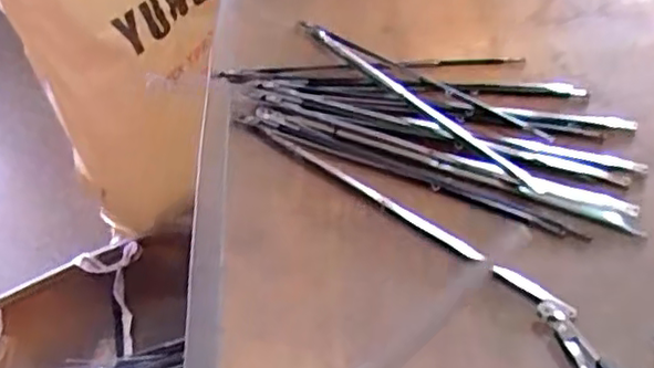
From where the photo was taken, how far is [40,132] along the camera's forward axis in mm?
1368

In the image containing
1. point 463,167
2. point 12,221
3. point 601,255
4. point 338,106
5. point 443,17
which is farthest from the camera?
point 12,221

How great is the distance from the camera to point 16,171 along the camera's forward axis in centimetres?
133.2

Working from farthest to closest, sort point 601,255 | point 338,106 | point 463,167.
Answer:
point 338,106, point 463,167, point 601,255

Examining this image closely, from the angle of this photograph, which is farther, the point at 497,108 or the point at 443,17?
the point at 443,17

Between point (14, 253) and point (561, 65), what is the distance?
3.393ft

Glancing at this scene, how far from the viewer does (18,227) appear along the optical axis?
1.230m

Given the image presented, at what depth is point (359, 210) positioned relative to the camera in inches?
12.66

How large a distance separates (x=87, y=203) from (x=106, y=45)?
500mm

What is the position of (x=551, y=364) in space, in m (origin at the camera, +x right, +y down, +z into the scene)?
(0.082, 0.066, 0.263)

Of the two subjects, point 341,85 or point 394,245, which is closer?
point 394,245

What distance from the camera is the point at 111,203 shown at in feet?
3.370

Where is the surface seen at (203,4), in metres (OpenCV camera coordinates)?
(-0.154, -0.222, 0.882)

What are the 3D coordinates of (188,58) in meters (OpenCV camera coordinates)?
(-0.170, -0.155, 0.873)

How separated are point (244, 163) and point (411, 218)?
0.295 ft

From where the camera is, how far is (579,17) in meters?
0.417

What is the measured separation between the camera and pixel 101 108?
0.832 metres

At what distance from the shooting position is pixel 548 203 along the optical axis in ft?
1.037

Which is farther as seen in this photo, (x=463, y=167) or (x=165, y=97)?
(x=165, y=97)

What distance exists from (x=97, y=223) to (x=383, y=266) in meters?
0.987

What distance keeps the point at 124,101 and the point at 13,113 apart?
72.9cm

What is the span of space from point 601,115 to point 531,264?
105mm

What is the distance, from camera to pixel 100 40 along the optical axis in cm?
78.3
